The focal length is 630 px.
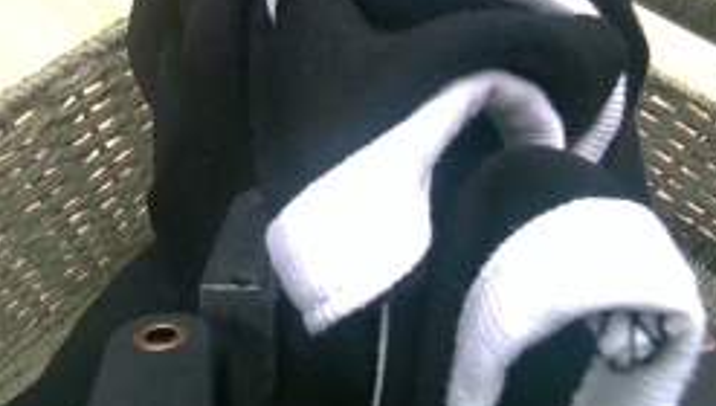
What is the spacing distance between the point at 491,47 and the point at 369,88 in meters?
0.015

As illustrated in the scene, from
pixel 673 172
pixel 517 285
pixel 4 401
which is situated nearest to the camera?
pixel 517 285

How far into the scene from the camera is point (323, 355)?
0.078 metres

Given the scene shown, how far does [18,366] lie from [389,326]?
237 millimetres

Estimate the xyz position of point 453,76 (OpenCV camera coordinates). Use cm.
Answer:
(1.1, -1.5, 7.6)

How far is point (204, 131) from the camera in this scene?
0.098 m

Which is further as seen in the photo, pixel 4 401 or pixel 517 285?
pixel 4 401

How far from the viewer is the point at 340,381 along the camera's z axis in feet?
0.258

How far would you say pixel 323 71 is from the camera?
7.8cm

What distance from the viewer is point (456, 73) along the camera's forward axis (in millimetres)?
76

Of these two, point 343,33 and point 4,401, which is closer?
point 343,33

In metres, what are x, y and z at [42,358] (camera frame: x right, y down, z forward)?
(-0.133, 0.065, 0.258)

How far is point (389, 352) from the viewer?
76 mm

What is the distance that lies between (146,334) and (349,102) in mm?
36

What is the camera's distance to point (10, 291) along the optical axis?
23.5 cm

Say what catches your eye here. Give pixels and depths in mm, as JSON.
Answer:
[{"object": "black-and-white garment", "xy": [413, 134], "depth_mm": 74}]

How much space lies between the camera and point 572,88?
8.1cm

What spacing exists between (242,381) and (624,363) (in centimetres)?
4.2
